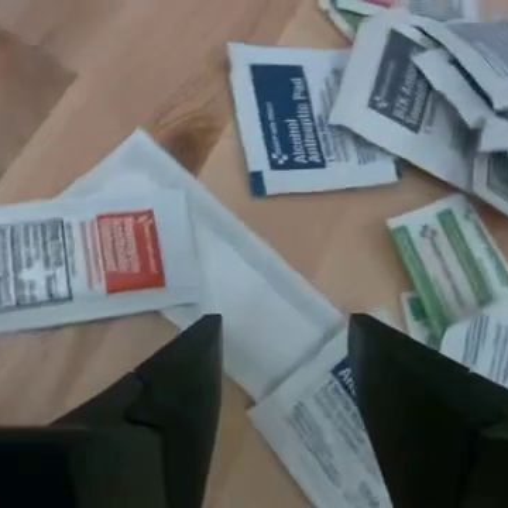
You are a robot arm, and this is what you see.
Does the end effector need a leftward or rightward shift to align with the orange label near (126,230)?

Left

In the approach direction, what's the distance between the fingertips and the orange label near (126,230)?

2.0 cm

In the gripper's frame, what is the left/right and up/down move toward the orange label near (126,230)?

4.2 cm to the left; 2.1 cm up

